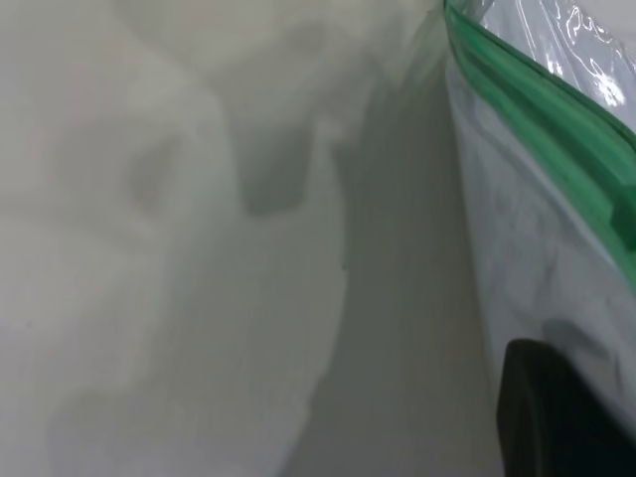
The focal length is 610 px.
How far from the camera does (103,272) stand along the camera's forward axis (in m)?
0.183

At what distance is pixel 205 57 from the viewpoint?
0.777ft

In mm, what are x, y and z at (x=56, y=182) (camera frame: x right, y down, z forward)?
(-84, -20, 192)

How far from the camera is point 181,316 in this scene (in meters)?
0.185

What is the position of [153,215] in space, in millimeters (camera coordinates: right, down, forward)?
(-56, -10, 198)

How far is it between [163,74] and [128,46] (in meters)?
0.016

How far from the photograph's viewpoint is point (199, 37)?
9.48 inches

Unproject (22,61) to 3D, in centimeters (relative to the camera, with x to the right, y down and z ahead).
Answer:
(-10.2, -6.3, 20.8)

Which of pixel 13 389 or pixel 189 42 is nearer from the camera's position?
pixel 13 389

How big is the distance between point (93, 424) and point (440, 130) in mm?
178

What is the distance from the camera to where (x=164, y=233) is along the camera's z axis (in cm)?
19.6

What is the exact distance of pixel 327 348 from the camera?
7.72 inches

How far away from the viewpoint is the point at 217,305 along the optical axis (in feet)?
0.625

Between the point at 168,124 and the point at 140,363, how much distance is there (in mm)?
88

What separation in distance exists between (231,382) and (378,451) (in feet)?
0.163

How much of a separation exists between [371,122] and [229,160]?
0.066m

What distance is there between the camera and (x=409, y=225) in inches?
9.21

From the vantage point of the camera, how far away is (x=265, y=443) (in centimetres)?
17.5

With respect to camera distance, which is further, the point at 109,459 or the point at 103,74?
the point at 103,74

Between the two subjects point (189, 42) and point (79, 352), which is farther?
point (189, 42)

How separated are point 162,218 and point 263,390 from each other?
0.065 m
